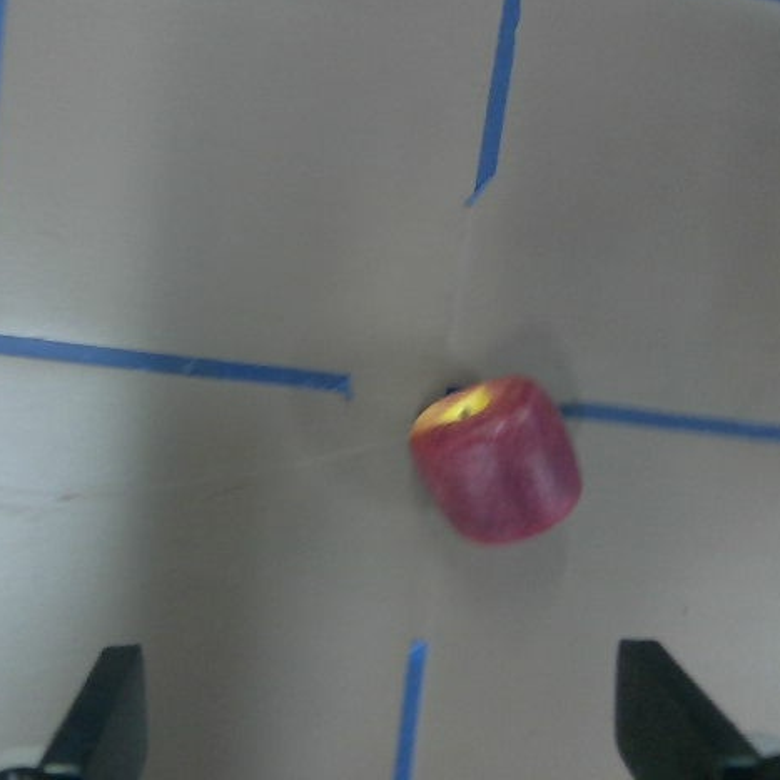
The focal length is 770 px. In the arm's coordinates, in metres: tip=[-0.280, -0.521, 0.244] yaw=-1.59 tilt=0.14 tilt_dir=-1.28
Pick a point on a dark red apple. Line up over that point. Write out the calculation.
Dark red apple: at (490, 445)
Where the gripper would land: (280, 463)
Gap right in the image ≈ 0.088 m
Gap up in the image ≈ 0.016 m
Image right, in the arm's axes = (cos(yaw), sin(yaw)) = (cos(-1.59), sin(-1.59)) = (-0.019, -1.000)
Image up, in the arm's axes = (-sin(yaw), cos(yaw)) = (1.000, -0.019)
Move = gap right · image right + gap up · image up = 0.088 · (-0.019, -1.000) + 0.016 · (1.000, -0.019) = (0.014, -0.088) m
Goal = tip + move = (-0.280, -0.521) + (0.014, -0.088) = (-0.266, -0.609) m
Length of the move = √(0.014² + (-0.088)²) = 0.089 m
Lined up before the move (within 0.02 m)? 0.089 ≥ 0.02, so no
